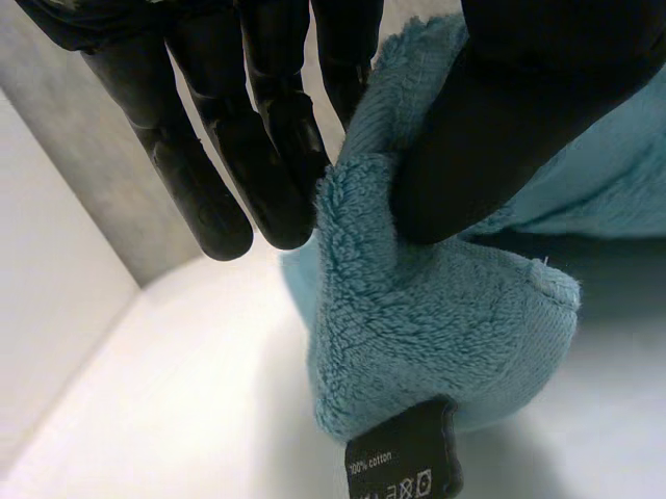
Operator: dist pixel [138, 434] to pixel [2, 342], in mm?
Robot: around 200 mm
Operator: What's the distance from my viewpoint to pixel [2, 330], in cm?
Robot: around 38.6 cm
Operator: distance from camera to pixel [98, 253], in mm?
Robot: around 584 mm
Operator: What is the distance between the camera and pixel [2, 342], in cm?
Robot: around 38.0 cm
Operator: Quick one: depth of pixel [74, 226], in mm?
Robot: around 560 mm
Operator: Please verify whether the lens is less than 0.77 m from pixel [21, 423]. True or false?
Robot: true
